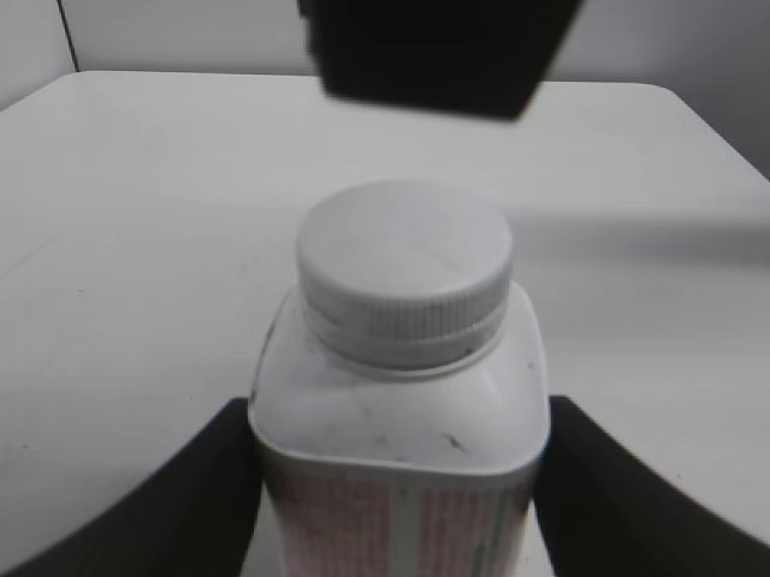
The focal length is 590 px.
1. In pixel coordinates with the origin at the top-left and y increasing downward, which has the larger y value: the cap @ <406, 259> or the bottle @ <396, 482>?
the bottle
2. Which side of the photo, top or bottom, should a crop start from so that the bottle @ <396, 482> disappears before the cap @ <406, 259>?
bottom
